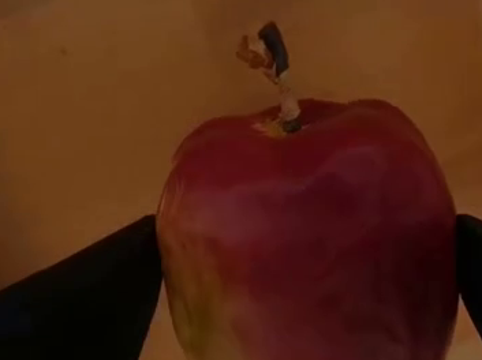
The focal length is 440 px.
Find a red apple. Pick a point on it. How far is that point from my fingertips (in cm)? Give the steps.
Where the fingertips would meet: at (314, 237), depth ≈ 11.0 cm
Red apple: at (307, 214), depth ≈ 8.2 cm
Ahead = object depth − fingertip depth = 8.2 − 11.0 = -2.8 cm
Right of the fingertips ≈ -0.4 cm
Down from the fingertips ≈ -0.9 cm
Straight-line distance = √(ahead² + right² + down²) = √((-2.8)² + (-0.4)² + (-0.9)²) = 3.0 cm
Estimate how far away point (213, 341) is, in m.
0.090
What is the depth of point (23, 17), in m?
0.128
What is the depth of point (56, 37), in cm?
13.1
